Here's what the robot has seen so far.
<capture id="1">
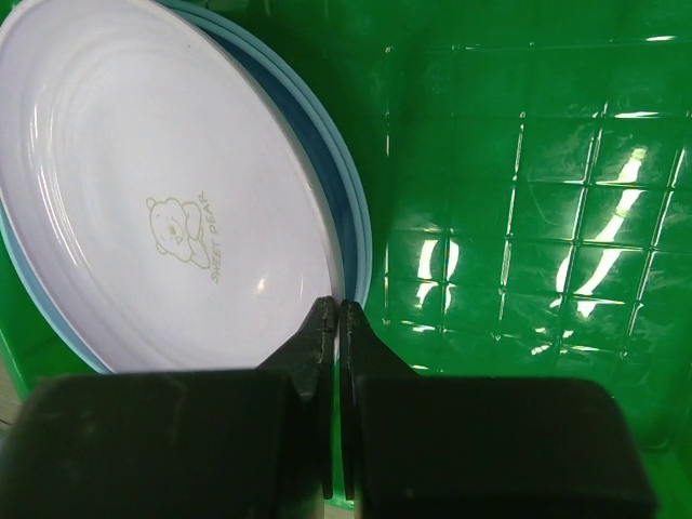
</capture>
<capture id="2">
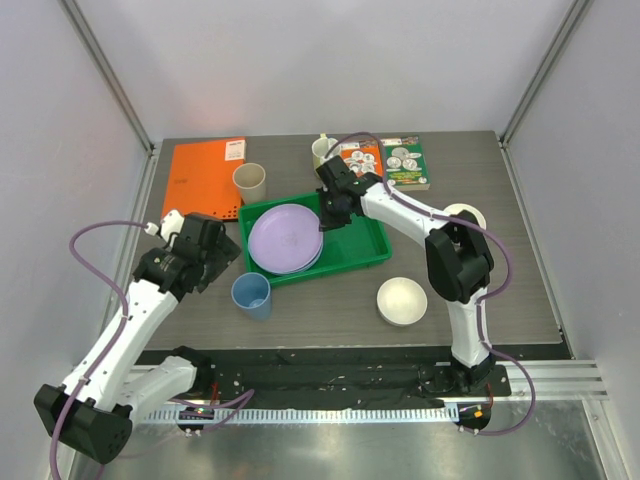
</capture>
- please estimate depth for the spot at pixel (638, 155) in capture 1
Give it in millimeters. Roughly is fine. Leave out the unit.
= 160
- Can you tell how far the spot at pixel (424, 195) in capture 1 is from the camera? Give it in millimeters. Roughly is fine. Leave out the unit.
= 190
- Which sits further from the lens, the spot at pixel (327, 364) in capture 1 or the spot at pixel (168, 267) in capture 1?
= spot at pixel (168, 267) in capture 1
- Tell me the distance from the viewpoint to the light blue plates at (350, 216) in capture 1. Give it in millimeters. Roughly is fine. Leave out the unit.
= 165
